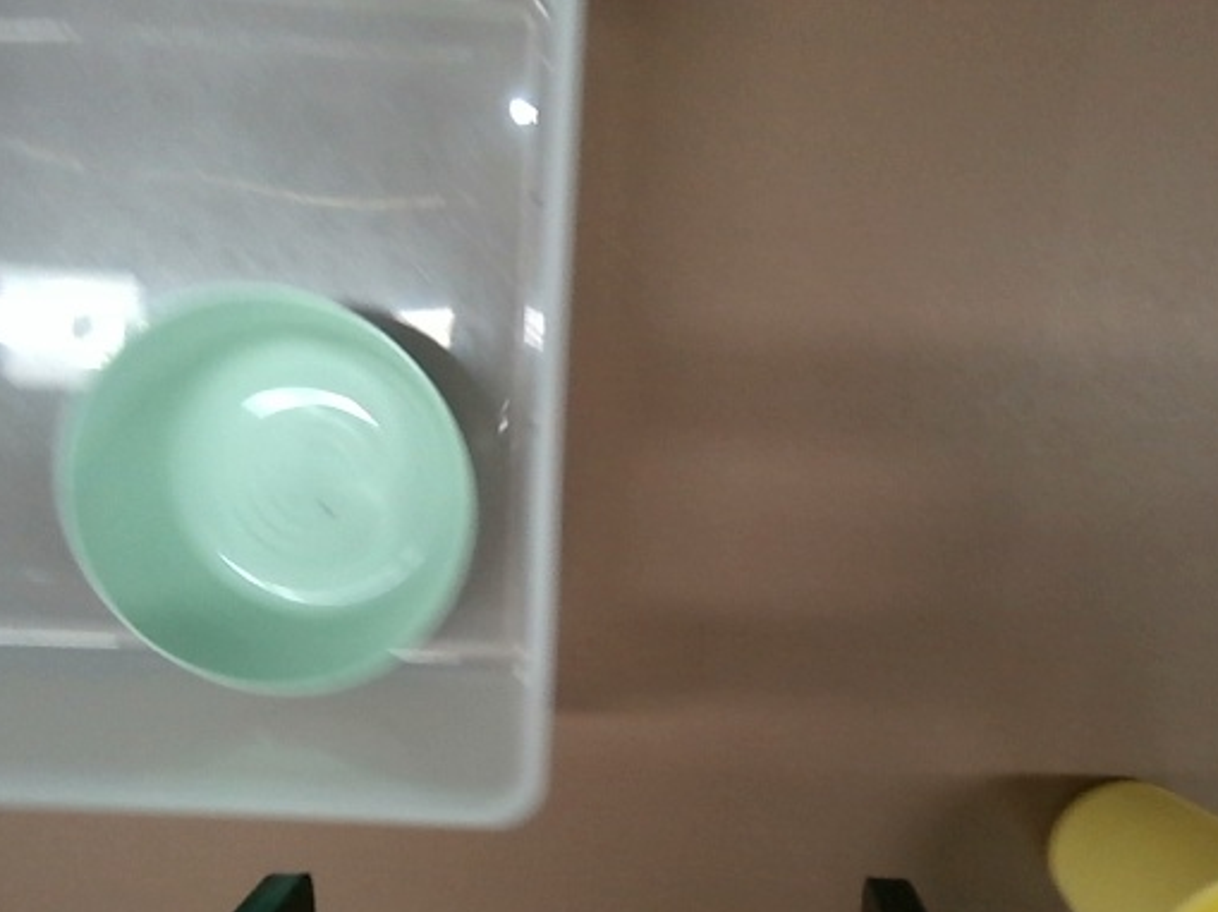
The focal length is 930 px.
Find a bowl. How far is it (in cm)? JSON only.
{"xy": [269, 487], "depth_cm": 31.4}
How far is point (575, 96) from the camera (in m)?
0.285
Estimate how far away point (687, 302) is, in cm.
30.7
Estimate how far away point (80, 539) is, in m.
0.274
